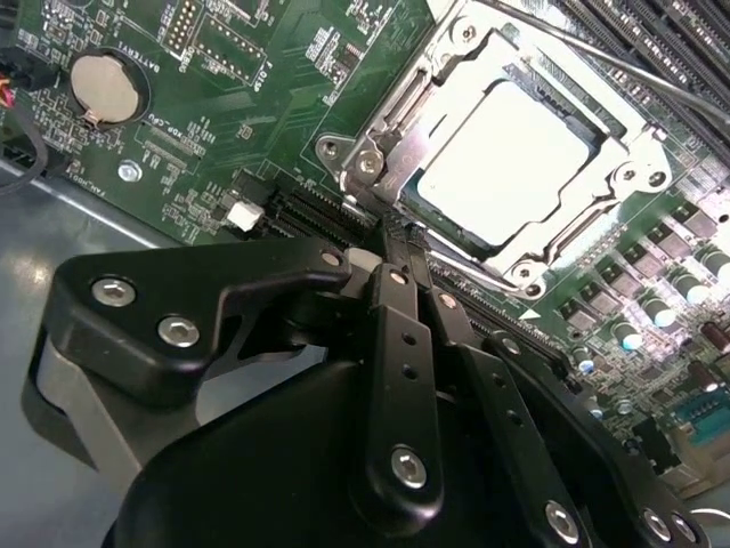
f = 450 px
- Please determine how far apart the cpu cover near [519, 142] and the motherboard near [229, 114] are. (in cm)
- About 9.1 cm, straight-line.
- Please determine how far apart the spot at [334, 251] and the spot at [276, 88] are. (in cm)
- About 6.0 cm, straight-line.
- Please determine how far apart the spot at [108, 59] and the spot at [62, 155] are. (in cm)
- About 4.1 cm, straight-line.
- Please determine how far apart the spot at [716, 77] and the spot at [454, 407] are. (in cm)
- About 12.7 cm, straight-line.
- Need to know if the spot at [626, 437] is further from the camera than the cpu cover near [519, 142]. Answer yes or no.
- Yes.
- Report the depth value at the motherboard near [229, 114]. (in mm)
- 143 mm, roughly.
